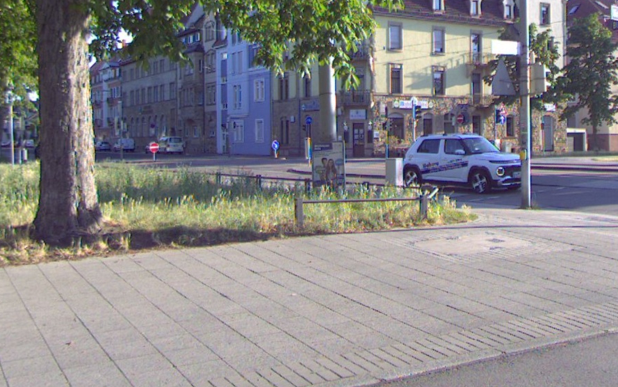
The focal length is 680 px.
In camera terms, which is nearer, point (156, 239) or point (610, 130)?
point (156, 239)

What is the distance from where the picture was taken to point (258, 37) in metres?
12.2

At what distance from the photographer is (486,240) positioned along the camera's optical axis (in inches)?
329

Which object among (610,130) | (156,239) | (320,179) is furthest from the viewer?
(610,130)

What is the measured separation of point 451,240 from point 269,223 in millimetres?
2359

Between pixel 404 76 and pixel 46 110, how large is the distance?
1990 inches

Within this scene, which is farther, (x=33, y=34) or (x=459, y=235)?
(x=459, y=235)

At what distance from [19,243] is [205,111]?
72803 mm

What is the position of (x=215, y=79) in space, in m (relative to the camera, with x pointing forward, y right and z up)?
(76.47, -10.35, 12.32)

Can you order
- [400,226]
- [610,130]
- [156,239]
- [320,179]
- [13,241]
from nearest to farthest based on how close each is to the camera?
1. [13,241]
2. [156,239]
3. [400,226]
4. [320,179]
5. [610,130]

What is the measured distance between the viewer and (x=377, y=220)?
9.61 m

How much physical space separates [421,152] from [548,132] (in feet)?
163

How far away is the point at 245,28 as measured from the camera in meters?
12.5

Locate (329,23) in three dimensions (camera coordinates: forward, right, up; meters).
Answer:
(10.83, 0.33, 2.63)

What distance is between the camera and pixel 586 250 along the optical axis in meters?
7.63

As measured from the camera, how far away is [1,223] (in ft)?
26.0

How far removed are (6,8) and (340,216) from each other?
8289 millimetres

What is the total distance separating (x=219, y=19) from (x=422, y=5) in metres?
47.6

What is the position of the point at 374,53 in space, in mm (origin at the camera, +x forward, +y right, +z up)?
(55030, 5387, 10941)

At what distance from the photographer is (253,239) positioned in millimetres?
8398

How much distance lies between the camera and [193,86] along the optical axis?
263 ft

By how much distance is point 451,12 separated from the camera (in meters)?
58.3

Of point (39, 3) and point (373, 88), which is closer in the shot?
point (39, 3)
